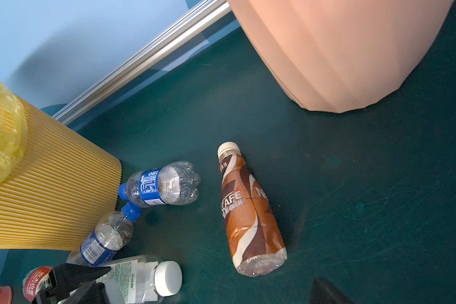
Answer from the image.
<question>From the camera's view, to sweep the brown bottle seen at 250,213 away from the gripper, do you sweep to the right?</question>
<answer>Yes</answer>
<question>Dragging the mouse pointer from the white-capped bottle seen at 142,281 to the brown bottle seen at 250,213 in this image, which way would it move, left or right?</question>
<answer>Right</answer>
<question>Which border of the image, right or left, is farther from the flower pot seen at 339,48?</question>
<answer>Left</answer>
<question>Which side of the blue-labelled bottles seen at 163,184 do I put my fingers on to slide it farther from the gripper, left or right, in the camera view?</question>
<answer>Right</answer>
